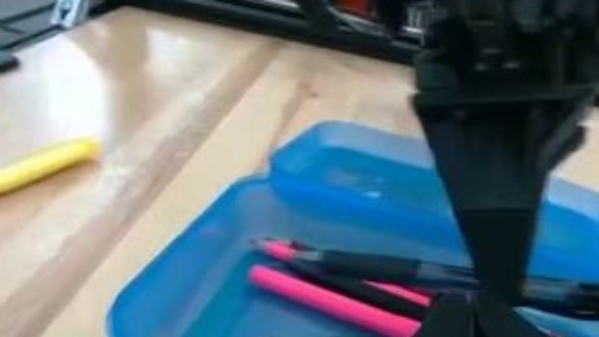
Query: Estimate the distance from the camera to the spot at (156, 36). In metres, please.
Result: About 0.623 metres
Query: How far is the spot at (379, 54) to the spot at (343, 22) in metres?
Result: About 0.055 metres
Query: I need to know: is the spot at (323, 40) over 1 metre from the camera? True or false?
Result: False
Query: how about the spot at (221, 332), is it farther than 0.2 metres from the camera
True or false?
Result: True
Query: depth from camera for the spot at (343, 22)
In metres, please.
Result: About 0.675 metres
